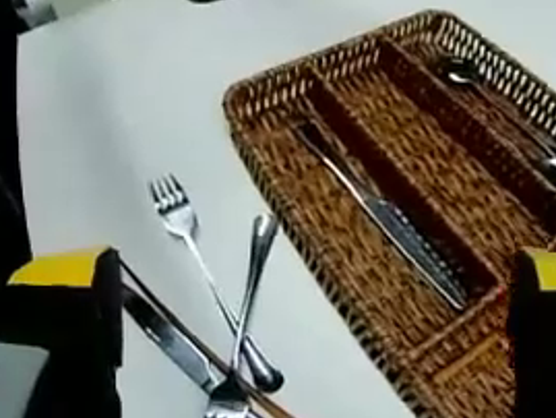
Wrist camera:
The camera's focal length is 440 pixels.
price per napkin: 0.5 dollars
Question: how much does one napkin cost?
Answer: 0.5 dollars

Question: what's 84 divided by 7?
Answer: 12

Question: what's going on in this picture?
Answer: a gripper's black and yellow fingers are over a white table with some loose forks and a knife next to a brown woven tray that holds more cutlery.

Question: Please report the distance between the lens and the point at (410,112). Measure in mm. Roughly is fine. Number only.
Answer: 383

